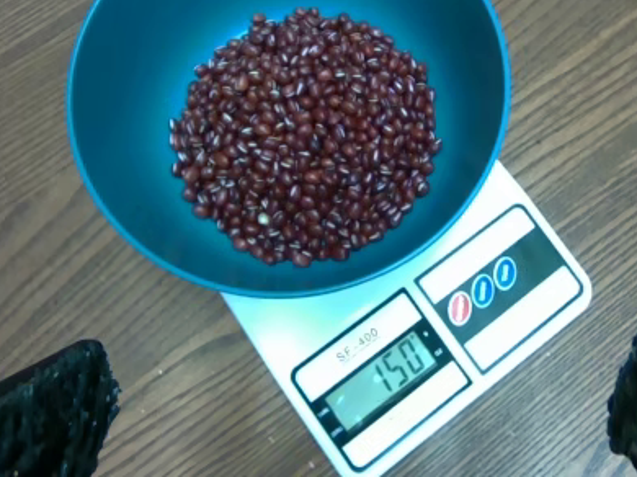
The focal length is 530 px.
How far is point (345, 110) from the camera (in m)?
0.243
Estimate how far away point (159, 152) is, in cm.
24.7
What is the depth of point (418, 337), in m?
0.256
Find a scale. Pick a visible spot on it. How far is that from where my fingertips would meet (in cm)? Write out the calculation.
Where the fingertips would meet: at (367, 371), depth ≈ 9.5 cm
Scale: at (387, 352), depth ≈ 25.3 cm
Forward = object depth - fingertip depth = 25.3 - 9.5 = 15.8 cm
Right of the fingertips ≈ 0.8 cm
Down from the fingertips ≈ 4.6 cm
Distance = √(forward² + right² + down²) = √(15.8² + 0.8² + 4.6²) = 16.5 cm
